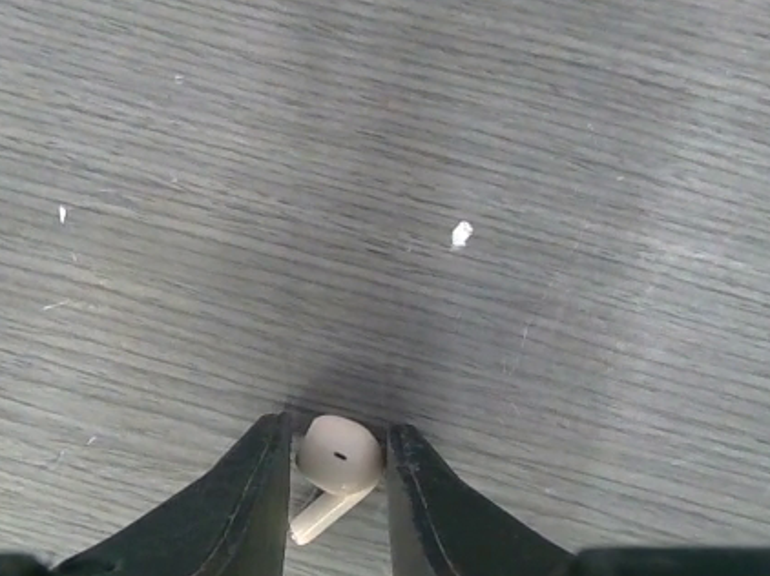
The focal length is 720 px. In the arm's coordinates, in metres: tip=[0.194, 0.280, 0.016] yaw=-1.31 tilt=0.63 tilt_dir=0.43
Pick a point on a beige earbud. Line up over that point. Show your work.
Beige earbud: pixel (342, 452)
Going straight down, the gripper lands at: (334, 440)
Gap right in the picture ≈ 0.003 m
Gap up in the picture ≈ -0.002 m
Picture right, in the arm's axes = (cos(yaw), sin(yaw)) = (cos(-1.31), sin(-1.31)) = (0.258, -0.966)
Picture up, in the arm's axes = (-sin(yaw), cos(yaw)) = (0.966, 0.258)
Move = gap right * picture right + gap up * picture up = 0.003 * (0.258, -0.966) + (-0.002) * (0.966, 0.258) = (-0.001, -0.003) m
Goal = tip + move = (0.194, 0.280) + (-0.001, -0.003) = (0.193, 0.277) m
Distance to move = sqrt((-0.001)^2 + (-0.003)^2) = 0.003 m
Lined up before moving (within 0.02 m)? 0.003 < 0.02, so yes
